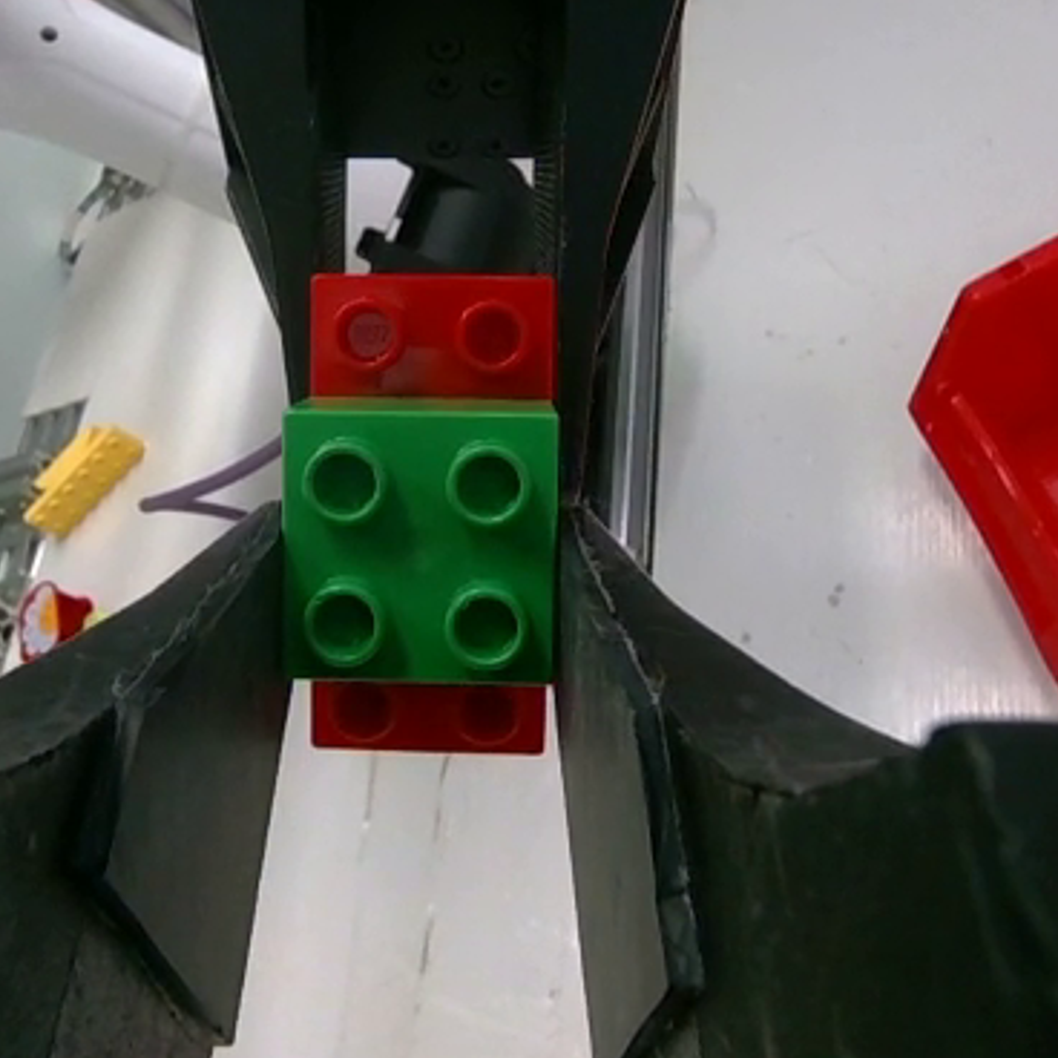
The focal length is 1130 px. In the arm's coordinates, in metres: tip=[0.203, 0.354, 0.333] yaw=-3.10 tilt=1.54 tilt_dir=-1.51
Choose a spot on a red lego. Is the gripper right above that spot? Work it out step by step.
Red lego: pixel (395, 332)
Spot straight below the gripper: (425, 522)
Offset right in the image: about 0.007 m (measured parallel to the ground, though from here the point appears left of the landing spot)
Offset up in the image: about 0.019 m
Image right, in the arm's axes = (cos(yaw), sin(yaw)) = (cos(-3.10), sin(-3.10)) = (-0.999, -0.042)
Image up, in the arm's axes = (-sin(yaw), cos(yaw)) = (0.042, -0.999)
Move = offset right * image right + offset up * image up = 0.007 * (-0.999, -0.042) + 0.019 * (0.042, -0.999) = (-0.006, -0.019) m
Target = tip + move = (0.203, 0.354) + (-0.006, -0.019) = (0.197, 0.335) m
Distance to move = sqrt((-0.006)^2 + (-0.019)^2) = 0.01992 m
Lined up (within 0.02 m)? 0.01992 < 0.02, so yes
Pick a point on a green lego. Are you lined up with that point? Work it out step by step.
Green lego: pixel (421, 504)
Spot straight below the gripper: (425, 522)
Offset right in the image: about 0.008 m
Offset up in the image: about -0.005 m
Image right, in the arm's axes = (cos(yaw), sin(yaw)) = (cos(-3.10), sin(-3.10)) = (-0.999, -0.042)
Image up, in the arm's axes = (-sin(yaw), cos(yaw)) = (0.042, -0.999)
Move = offset right * image right + offset up * image up = 0.008 * (-0.999, -0.042) + (-0.005) * (0.042, -0.999) = (-0.008, 0.005) m
Target = tip + move = (0.203, 0.354) + (-0.008, 0.005) = (0.195, 0.359) m
Distance to move = sqrt((-0.008)^2 + 0.005^2) = 0.009 m
Lined up (within 0.02 m)? 0.009 < 0.02, so yes
